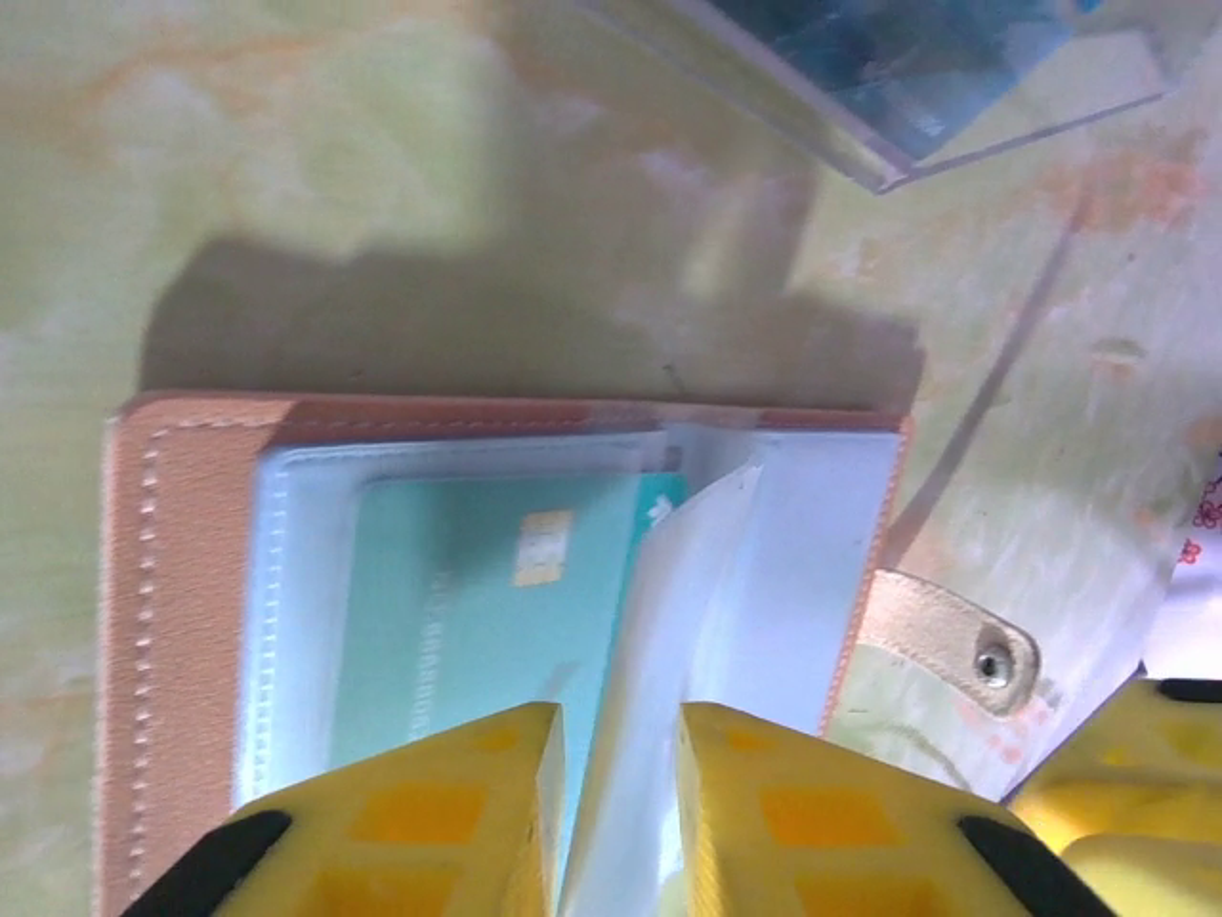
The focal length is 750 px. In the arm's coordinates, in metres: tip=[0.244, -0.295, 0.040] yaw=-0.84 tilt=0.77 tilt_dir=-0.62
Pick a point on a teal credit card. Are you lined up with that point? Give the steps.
Teal credit card: at (478, 633)
Where the gripper would land if it went straight down: (502, 609)
Offset right in the image ≈ -0.005 m
Offset up in the image ≈ -0.002 m
Image right, in the arm's axes = (cos(yaw), sin(yaw)) = (cos(-0.84), sin(-0.84)) = (0.667, -0.745)
Image up, in the arm's axes = (-sin(yaw), cos(yaw)) = (0.745, 0.667)
Move = offset right × image right + offset up × image up = -0.005 × (0.667, -0.745) + (-0.002) × (0.745, 0.667) = (-0.005, 0.002) m
Goal = tip + move = (0.244, -0.295) + (-0.005, 0.002) = (0.239, -0.293) m
Distance to move = √((-0.005)² + 0.002²) = 0.005 m
Lined up (within 0.02 m)? 0.005 < 0.02, so yes
